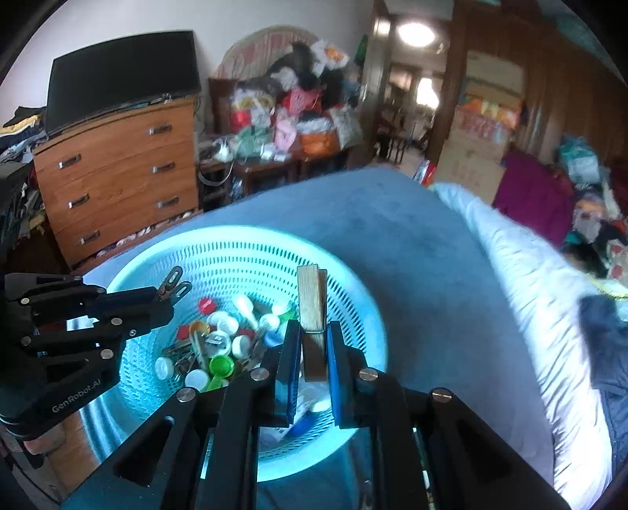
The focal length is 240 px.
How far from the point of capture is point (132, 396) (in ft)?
0.575

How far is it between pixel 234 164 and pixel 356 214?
34.36 inches

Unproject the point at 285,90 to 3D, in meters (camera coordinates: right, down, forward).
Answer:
(-0.185, -1.147, 1.268)

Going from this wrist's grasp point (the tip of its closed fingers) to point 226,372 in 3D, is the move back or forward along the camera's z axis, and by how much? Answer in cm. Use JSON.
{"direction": "forward", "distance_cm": 13.3}

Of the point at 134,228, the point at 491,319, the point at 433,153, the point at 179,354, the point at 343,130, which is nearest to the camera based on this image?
the point at 179,354

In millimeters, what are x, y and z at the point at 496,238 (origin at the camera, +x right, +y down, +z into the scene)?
(596, -86, 616)

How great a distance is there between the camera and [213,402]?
0.219ft

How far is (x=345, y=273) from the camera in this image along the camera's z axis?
0.339 metres

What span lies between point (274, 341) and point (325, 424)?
0.505 ft

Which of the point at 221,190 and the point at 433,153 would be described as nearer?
the point at 221,190

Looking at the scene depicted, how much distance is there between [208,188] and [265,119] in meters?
0.556

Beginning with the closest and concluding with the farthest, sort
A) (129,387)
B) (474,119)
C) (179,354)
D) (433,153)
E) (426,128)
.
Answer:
(129,387), (179,354), (474,119), (433,153), (426,128)

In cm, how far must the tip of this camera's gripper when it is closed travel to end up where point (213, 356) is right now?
21.1

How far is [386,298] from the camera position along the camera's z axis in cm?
46.2

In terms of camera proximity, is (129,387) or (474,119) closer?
(129,387)

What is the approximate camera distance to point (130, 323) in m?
0.108

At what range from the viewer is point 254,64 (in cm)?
118.0

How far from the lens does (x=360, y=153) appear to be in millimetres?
2339

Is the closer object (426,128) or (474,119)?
(474,119)

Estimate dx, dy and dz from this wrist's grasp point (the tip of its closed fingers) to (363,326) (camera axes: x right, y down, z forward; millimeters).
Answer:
(61, 39, 156)

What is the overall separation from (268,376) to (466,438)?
69 mm

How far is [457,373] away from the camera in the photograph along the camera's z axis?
0.342 metres

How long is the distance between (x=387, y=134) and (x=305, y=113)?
2322mm

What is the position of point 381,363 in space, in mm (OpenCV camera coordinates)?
(72, 104, 232)

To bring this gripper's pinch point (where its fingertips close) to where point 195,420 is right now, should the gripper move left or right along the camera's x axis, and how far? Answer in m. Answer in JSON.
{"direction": "left", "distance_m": 0.038}

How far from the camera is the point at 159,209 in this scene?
3.238 feet

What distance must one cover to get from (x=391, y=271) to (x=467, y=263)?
29.3 centimetres
